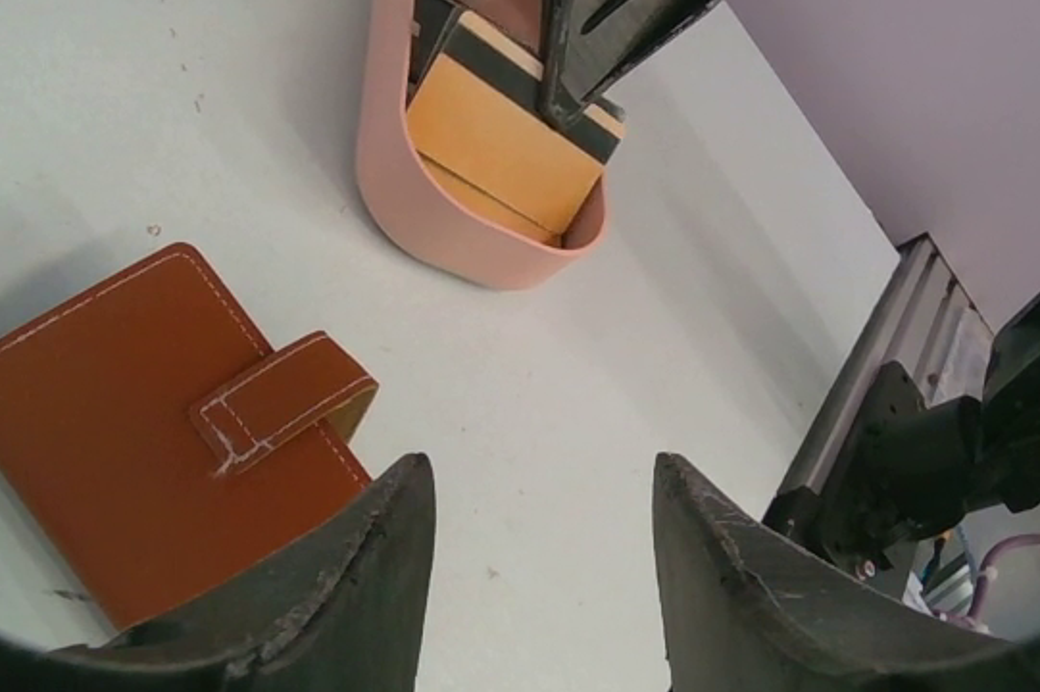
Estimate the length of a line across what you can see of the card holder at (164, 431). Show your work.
Real span ~ 8.4 cm
Edges: (29, 509), (326, 334)
Apparent span = sqrt((326 - 29)**2 + (509 - 334)**2) = 345 px
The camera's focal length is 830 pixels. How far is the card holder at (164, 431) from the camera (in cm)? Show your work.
Distance from the camera = focal length * real span / apparent span = 830 * 8.4 / 345 = 20.2 cm
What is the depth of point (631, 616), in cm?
33.1
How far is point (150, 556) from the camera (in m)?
0.206
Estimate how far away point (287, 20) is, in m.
0.336
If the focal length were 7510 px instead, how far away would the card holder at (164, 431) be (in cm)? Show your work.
Distance from the camera = focal length * real span / apparent span = 7510 * 8.4 / 345 = 182.9 cm
